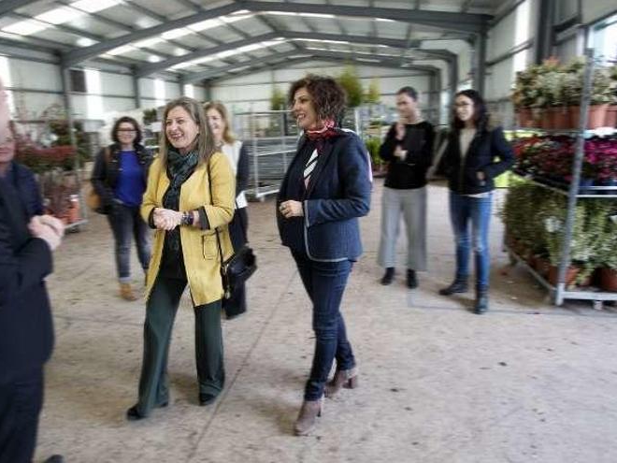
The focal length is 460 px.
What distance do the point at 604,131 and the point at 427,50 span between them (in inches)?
553

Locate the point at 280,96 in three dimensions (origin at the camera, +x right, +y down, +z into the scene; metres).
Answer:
(-0.70, -3.33, 11.46)

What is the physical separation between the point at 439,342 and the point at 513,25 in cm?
894

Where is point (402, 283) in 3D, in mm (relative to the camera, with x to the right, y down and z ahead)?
(797, 449, 4057)

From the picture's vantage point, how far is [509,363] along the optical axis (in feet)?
8.98

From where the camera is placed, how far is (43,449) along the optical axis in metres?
1.98

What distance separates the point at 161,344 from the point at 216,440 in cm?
49

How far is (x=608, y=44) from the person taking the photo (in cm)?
645

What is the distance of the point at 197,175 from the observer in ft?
6.89

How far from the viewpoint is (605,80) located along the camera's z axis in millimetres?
3054

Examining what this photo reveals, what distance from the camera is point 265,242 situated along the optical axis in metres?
5.48

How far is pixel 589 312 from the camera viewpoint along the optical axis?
3.44 m

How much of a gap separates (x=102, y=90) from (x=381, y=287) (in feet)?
49.0

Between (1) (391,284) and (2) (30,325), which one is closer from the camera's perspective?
(2) (30,325)

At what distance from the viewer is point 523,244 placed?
162 inches

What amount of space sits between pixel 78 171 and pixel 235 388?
18.0 ft

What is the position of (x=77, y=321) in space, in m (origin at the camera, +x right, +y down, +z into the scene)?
(-1.73, 0.67, 3.34)

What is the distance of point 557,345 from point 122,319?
2921 mm

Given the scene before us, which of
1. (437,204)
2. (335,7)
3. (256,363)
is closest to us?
(256,363)

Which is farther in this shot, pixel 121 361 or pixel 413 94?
pixel 413 94

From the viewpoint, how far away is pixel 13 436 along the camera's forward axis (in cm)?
127

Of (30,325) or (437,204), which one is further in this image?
(437,204)

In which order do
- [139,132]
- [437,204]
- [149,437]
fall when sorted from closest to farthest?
[149,437] < [139,132] < [437,204]
